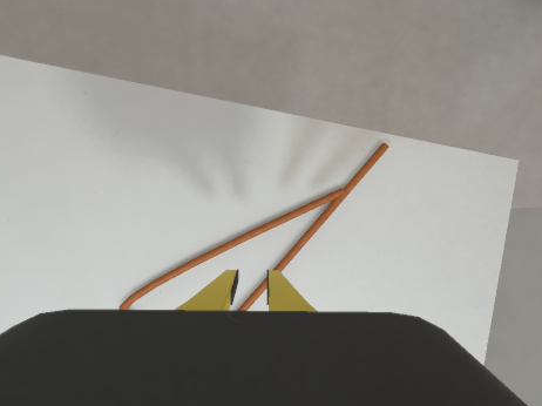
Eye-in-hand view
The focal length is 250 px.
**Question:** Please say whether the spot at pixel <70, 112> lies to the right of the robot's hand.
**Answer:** No.

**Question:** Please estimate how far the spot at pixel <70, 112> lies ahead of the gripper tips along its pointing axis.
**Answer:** Around 8.9 centimetres to go.

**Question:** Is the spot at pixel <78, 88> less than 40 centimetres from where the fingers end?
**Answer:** Yes.

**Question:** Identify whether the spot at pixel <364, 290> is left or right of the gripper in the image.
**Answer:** Right, that's it.

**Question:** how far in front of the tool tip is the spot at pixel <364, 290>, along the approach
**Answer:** 5.2 centimetres or so.

